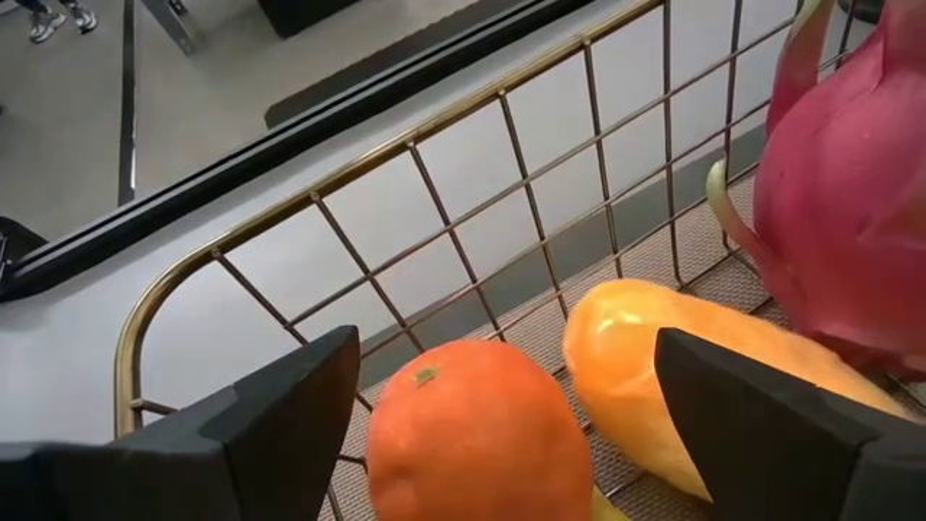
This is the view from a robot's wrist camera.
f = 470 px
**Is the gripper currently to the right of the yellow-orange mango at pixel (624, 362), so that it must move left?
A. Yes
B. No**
B

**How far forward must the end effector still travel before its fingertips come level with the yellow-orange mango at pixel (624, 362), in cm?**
2.5 cm

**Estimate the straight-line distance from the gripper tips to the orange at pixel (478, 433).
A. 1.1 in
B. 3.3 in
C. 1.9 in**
A

